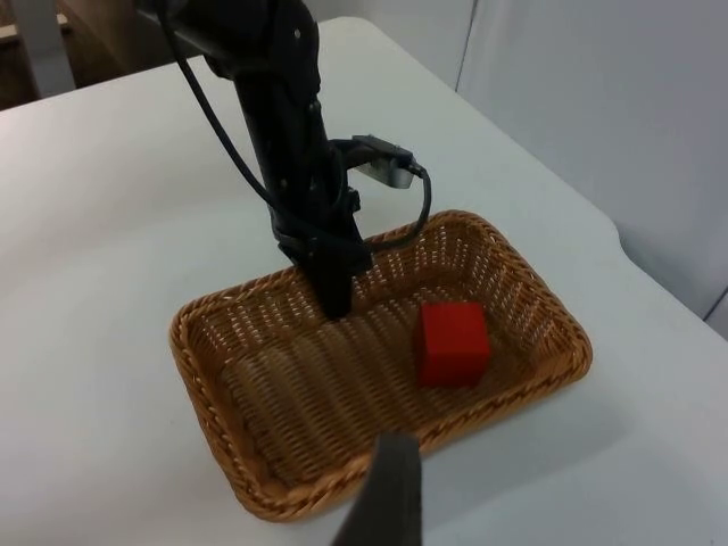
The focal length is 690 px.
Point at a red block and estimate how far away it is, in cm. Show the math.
Location: (451, 332)
Edges: (452, 303), (452, 386)
Apparent size = 386 - 303 = 83 px
Real size ≈ 6.9 cm
Depth = focal length * real size / apparent size = 690 * 6.9 / 83 = 57.4 cm
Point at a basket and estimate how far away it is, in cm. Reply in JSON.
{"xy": [294, 389], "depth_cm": 57.2}
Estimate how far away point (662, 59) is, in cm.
64.2
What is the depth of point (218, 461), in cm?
47.4
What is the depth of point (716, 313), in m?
0.711
